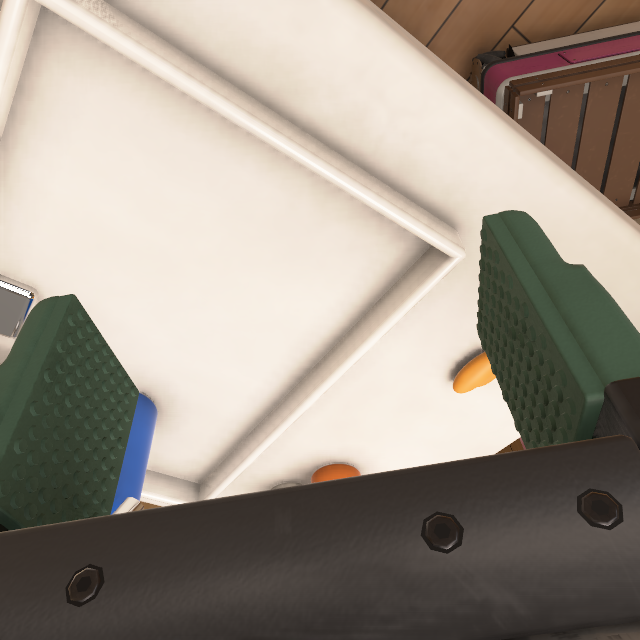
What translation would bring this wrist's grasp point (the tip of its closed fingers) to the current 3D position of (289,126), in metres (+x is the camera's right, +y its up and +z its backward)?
(-0.015, 0.139, -0.245)

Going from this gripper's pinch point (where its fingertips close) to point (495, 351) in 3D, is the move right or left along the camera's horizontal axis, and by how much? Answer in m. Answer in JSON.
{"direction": "right", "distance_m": 0.049}

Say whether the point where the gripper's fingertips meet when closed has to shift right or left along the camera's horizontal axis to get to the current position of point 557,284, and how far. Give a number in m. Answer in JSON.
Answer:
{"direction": "right", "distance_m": 0.051}

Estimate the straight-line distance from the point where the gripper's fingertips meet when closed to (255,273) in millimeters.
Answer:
350

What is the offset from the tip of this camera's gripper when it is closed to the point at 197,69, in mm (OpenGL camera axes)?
(-74, 164, -212)

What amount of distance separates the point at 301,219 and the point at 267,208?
0.030m

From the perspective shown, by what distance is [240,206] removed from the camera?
0.428 m

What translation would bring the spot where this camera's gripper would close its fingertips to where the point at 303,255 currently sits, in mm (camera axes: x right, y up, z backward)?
(-7, 56, -334)

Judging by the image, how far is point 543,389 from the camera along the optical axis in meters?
0.095

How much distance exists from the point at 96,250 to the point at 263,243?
144mm

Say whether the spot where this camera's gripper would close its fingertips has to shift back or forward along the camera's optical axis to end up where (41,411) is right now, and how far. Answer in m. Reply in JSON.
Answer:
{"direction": "back", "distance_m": 0.031}

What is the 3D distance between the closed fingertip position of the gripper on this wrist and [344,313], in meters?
0.386

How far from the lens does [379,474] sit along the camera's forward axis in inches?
2.61

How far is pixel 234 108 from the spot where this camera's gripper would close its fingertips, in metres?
0.257

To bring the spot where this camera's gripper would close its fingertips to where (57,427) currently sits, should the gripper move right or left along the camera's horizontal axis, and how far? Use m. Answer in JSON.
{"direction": "left", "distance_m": 0.046}

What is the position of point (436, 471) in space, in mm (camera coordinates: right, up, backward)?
(15, -19, -65)

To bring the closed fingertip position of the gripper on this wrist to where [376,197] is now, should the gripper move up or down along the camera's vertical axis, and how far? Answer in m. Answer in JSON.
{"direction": "up", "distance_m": 0.091}

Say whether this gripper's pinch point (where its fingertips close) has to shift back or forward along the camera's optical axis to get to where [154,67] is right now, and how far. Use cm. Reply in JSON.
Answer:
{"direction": "forward", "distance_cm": 18.9}

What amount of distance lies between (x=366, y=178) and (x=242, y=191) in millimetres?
100

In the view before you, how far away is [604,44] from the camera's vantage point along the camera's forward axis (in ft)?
3.317
